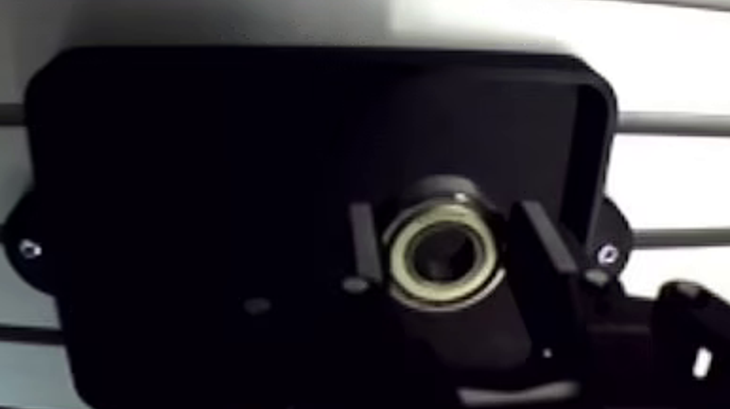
Along the camera's viewing axis, the black tray at <203, 158> is 244mm out.
In this image, the depth of the spot at <538, 25> is roughly 240mm.
The spot at <292, 0> lies at roughly 231mm from the camera.
The spot at <558, 127> sits 250mm from the camera.
From where the picture was taken, the spot at <522, 190> is about 259mm away.
From the lens, the spot at <693, 141> is about 265mm away.
Measured from the camera, the spot at <594, 243> is 269mm away.
